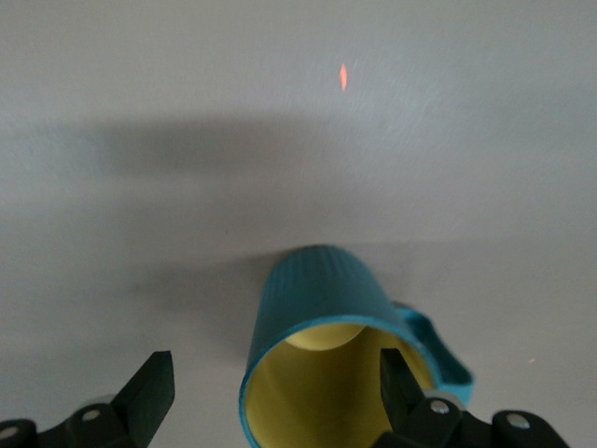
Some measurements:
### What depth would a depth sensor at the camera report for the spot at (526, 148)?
About 207 millimetres

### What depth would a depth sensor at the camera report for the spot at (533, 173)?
About 211 millimetres

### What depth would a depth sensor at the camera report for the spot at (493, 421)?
About 101 millimetres

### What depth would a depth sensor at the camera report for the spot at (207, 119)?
About 200 millimetres

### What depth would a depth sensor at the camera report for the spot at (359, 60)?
About 194 millimetres

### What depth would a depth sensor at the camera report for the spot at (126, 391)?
About 118 millimetres

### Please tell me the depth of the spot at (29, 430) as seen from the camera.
About 98 millimetres

